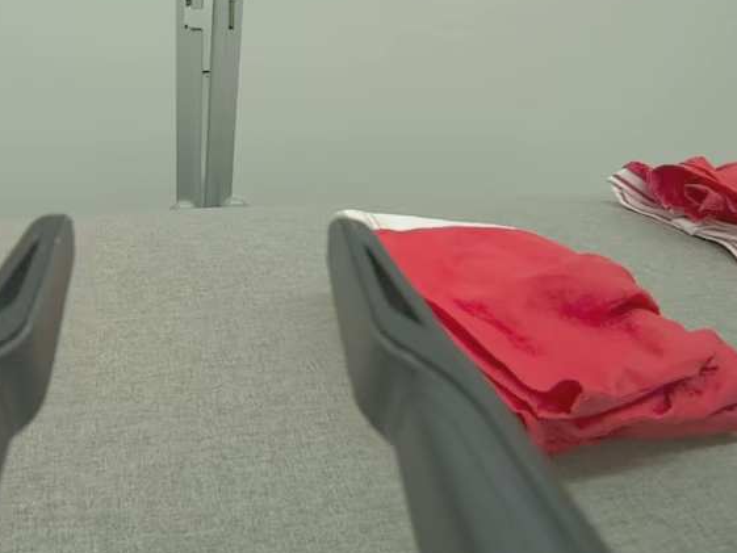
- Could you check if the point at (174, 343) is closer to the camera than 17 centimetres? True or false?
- False
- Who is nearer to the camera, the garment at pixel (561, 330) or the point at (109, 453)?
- The point at (109, 453)
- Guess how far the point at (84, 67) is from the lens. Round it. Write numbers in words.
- Seventy centimetres
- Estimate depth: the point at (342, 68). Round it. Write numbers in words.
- Eighty-three centimetres
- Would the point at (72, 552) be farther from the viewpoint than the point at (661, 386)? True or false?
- False
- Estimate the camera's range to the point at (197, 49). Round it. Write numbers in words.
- Seventy-four centimetres
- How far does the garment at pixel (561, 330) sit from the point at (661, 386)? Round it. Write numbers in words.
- Four centimetres
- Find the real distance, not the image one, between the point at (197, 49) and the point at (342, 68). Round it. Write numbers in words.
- Nineteen centimetres
